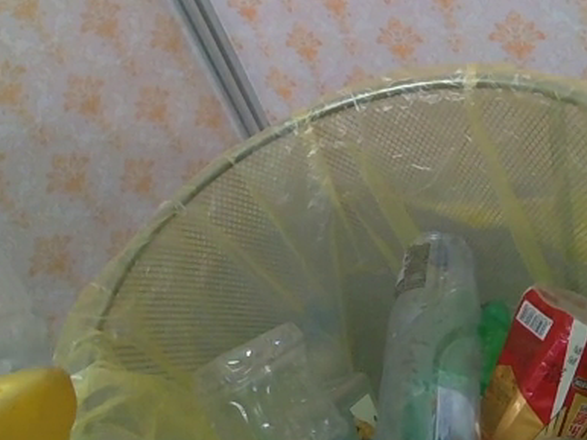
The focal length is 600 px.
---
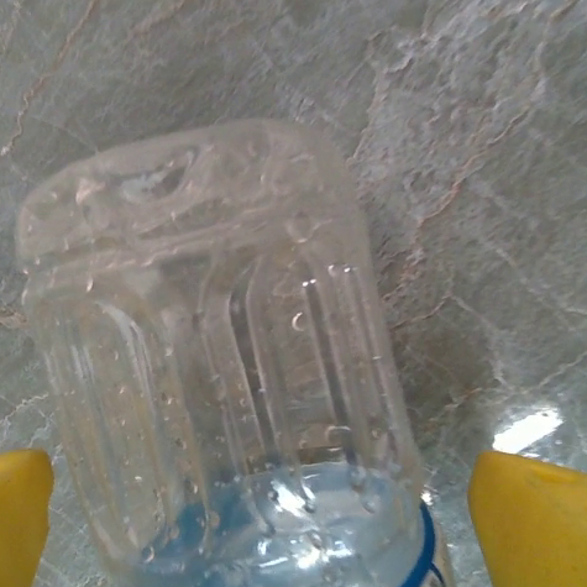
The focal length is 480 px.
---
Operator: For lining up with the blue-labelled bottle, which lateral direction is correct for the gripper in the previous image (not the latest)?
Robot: right
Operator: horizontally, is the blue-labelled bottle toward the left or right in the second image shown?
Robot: left
